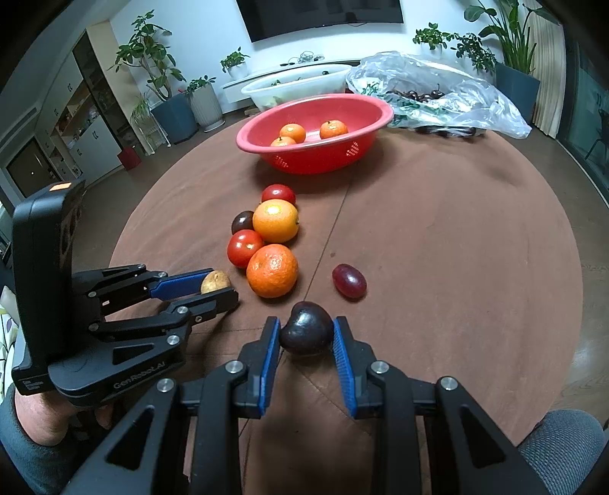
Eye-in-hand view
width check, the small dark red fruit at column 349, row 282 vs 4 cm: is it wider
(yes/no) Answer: No
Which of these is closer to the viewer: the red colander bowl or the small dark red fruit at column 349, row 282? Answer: The small dark red fruit
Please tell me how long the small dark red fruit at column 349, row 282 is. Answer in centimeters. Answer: 2.7 cm
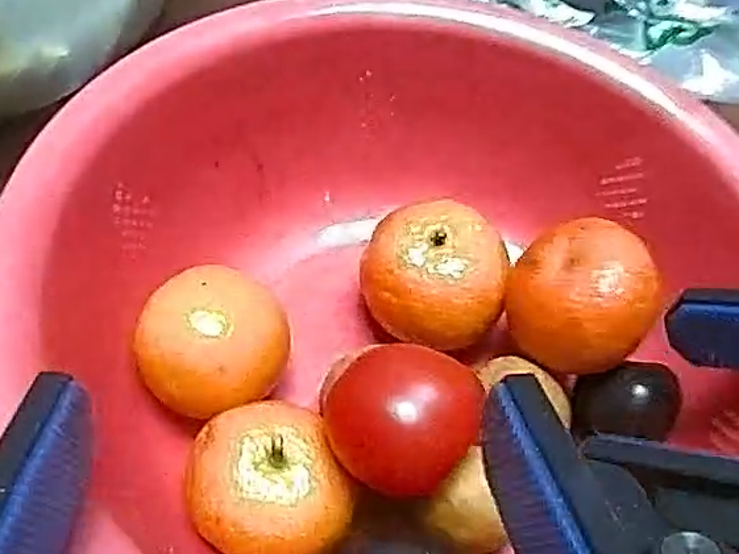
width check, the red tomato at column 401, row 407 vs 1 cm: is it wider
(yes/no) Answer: Yes
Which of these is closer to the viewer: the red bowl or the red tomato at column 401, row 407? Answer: The red tomato
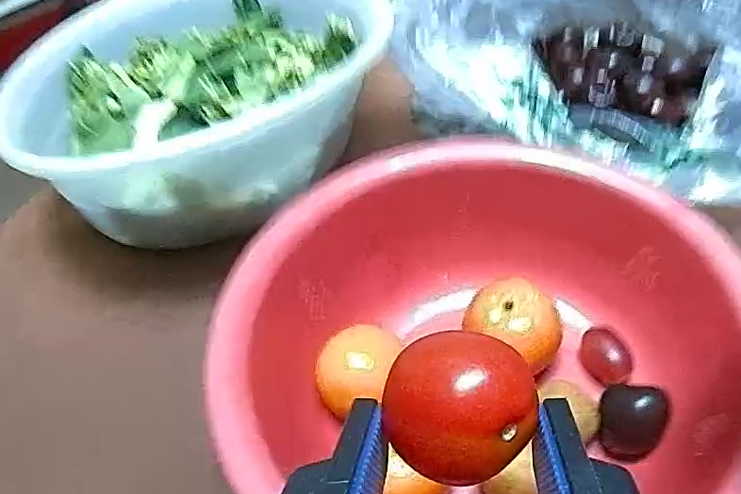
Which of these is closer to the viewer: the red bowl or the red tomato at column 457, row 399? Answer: The red tomato
